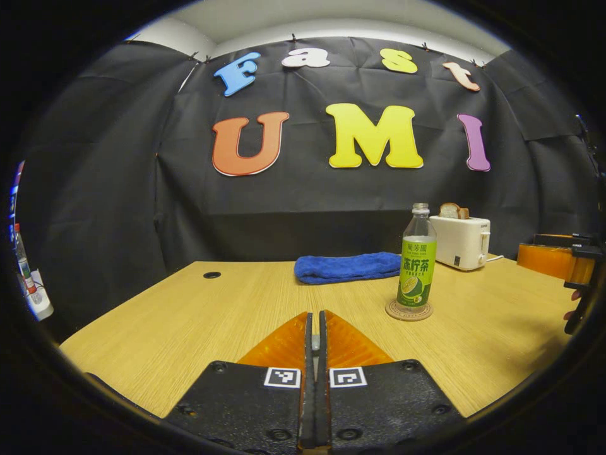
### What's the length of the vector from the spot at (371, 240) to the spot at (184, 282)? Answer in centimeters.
62 centimeters

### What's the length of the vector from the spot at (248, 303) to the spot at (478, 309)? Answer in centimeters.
46 centimeters

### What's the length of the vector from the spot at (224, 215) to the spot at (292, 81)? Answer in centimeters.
72 centimeters

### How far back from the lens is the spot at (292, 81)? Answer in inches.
26 inches

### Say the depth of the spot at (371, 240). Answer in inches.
26 inches

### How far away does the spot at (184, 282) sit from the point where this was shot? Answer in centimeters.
49 centimeters

